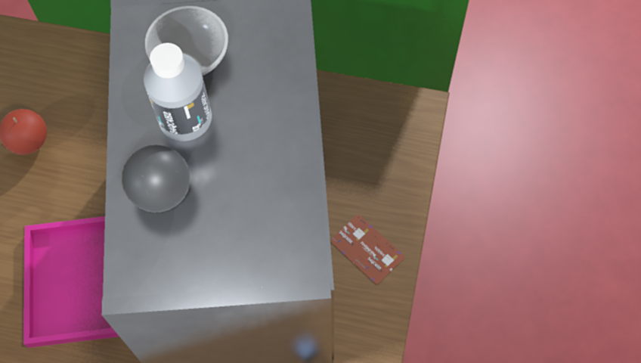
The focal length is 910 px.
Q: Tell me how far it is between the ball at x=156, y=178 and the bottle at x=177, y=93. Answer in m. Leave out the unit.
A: 0.083
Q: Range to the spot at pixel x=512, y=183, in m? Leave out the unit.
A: 2.192
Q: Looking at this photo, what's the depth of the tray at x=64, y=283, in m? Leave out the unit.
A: 1.174
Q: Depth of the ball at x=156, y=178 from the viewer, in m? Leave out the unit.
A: 0.856
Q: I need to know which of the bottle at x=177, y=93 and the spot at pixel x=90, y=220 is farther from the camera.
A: spot at pixel x=90, y=220
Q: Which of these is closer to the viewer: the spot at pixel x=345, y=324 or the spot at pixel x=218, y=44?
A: spot at pixel x=218, y=44
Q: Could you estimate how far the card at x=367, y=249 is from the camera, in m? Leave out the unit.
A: 1.190
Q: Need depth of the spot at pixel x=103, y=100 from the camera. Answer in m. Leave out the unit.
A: 1.289
